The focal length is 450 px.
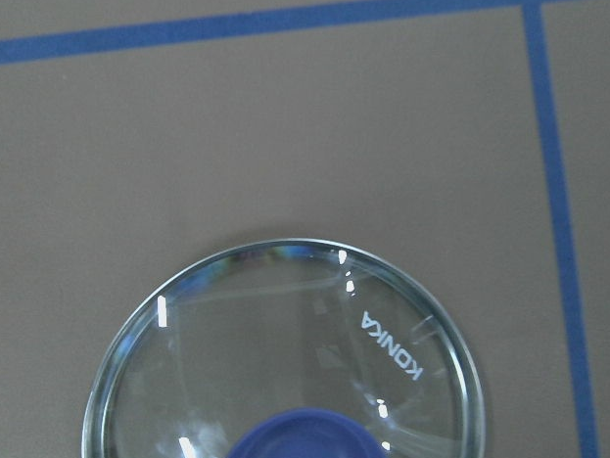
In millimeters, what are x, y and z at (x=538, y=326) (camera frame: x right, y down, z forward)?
(113, 47, 220)

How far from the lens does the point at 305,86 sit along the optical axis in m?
0.21

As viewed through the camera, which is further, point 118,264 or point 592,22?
point 592,22

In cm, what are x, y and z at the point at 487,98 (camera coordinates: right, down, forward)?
(8.7, -6.2, 21.6)

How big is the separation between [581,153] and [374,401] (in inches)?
6.16

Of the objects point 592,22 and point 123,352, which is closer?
point 123,352

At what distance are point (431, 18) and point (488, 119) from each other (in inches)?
2.15

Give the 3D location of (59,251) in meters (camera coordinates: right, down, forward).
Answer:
(-0.106, 0.010, 0.196)

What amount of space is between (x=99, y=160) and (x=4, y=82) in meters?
0.05

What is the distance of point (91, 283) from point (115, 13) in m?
0.12

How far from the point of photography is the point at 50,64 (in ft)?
0.64

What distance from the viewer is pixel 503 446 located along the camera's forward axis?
21.8cm

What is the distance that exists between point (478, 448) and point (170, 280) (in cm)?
16.5

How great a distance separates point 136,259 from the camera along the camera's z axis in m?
0.20

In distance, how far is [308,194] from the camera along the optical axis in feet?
0.68

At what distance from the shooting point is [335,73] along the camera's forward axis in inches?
8.20

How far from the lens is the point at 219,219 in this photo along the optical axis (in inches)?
8.00

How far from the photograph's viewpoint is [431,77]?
0.21 meters

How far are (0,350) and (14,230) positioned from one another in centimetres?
5.2

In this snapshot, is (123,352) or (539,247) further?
(539,247)

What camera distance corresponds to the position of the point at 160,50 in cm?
20.0
